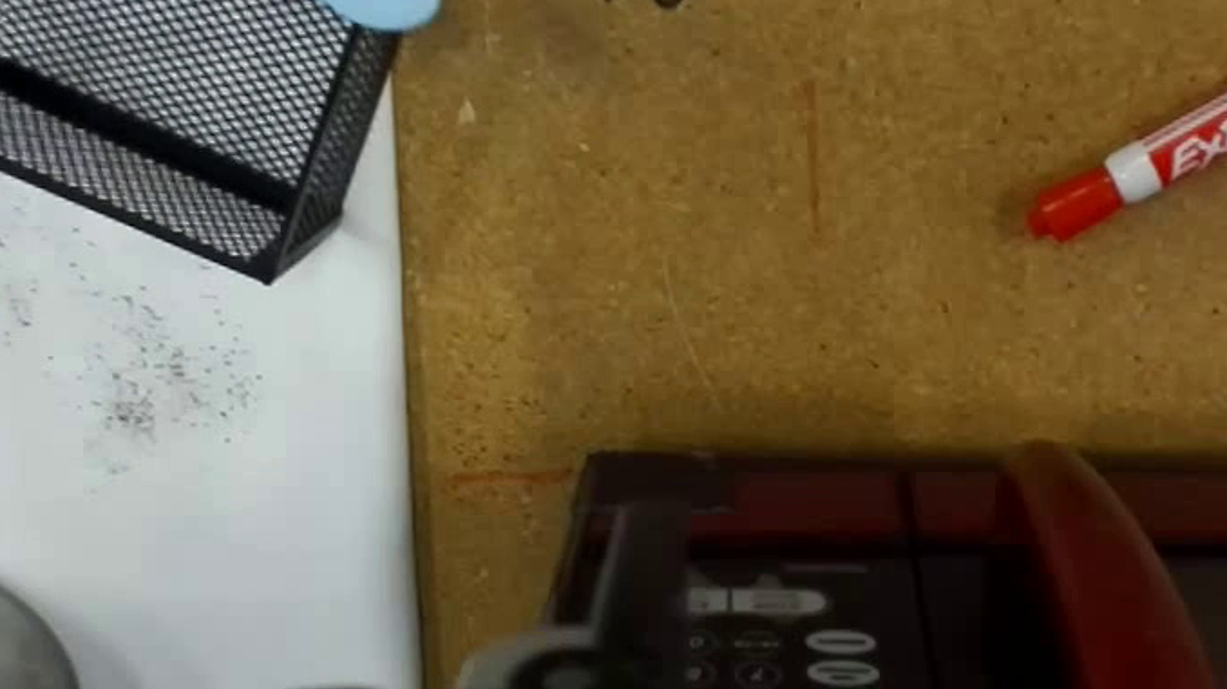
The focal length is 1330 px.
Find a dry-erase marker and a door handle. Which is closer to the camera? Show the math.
Dry-erase marker: pixel (1224, 125), depth ≈ 38.9 cm
Door handle: pixel (1124, 655), depth ≈ 26.4 cm
Comparison: 26.4 < 38.9
Answer: door handle
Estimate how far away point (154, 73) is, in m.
0.40
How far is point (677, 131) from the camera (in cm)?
40.6
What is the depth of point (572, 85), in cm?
40.1
